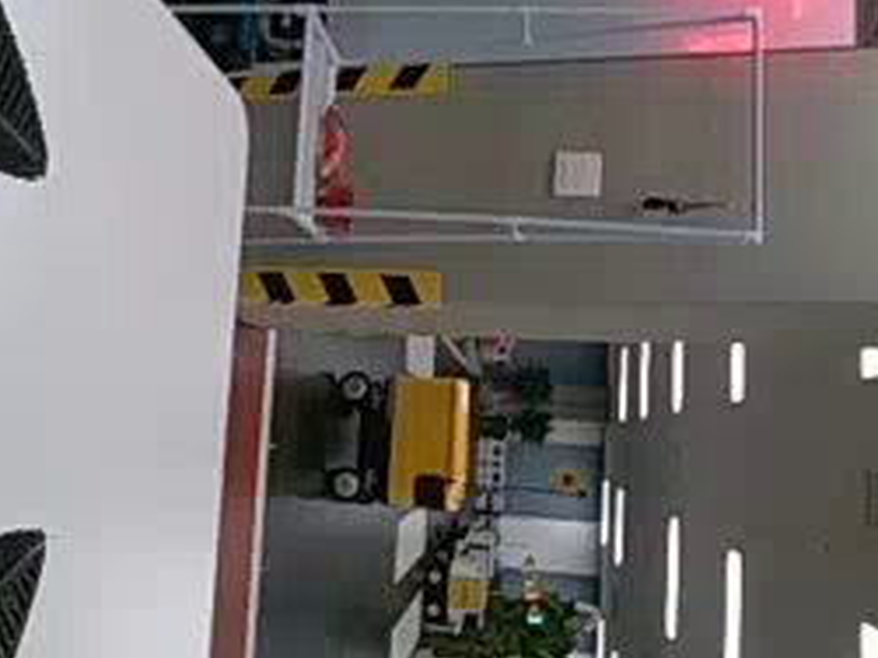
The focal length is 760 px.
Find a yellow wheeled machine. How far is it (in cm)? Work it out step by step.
Position in the image: (414, 463)
Endpoints: (395, 505), (407, 376)
Size in the image = √((407 − 395)² + (505 − 376)²) = 130 px
Physical size ≈ 71.3 cm
Depth = focal length × physical size ÷ size in the image = 760 × 71.3 ÷ 130 = 416.8 cm
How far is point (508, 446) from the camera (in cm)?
1282.6
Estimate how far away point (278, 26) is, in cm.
244.7
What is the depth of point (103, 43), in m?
0.436
